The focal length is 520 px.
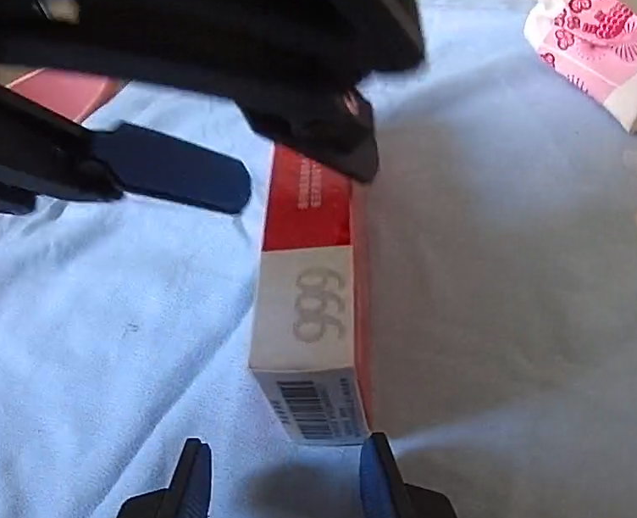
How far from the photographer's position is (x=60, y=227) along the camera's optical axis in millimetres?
227

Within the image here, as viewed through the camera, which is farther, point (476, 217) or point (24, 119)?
point (476, 217)

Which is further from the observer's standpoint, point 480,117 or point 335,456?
point 480,117

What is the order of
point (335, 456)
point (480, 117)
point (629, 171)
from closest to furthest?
point (335, 456) < point (629, 171) < point (480, 117)

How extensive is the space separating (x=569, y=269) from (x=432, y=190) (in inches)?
2.39

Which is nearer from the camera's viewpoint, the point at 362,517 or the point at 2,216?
the point at 362,517

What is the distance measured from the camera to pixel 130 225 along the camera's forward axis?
0.218 meters

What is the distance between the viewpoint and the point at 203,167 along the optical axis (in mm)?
151

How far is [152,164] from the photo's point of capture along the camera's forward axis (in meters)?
0.135

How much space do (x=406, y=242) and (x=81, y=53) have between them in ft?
0.430

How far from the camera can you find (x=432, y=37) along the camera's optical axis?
10.89 inches

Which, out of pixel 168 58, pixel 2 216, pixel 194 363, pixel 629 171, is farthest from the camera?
pixel 2 216

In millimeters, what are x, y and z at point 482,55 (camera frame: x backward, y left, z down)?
(-254, -87, -109)

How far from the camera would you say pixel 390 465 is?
104mm

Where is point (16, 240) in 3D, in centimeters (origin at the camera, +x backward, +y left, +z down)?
(-22.7, 14.8, -1.3)

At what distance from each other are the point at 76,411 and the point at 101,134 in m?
0.093

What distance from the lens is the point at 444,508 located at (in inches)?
3.60

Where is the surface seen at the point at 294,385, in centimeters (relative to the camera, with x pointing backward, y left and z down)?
(-10.9, 0.5, 2.7)

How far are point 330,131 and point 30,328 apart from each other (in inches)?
5.90

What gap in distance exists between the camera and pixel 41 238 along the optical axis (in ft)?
0.735

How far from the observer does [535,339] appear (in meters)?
0.143

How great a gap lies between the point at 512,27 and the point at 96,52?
26.1 centimetres
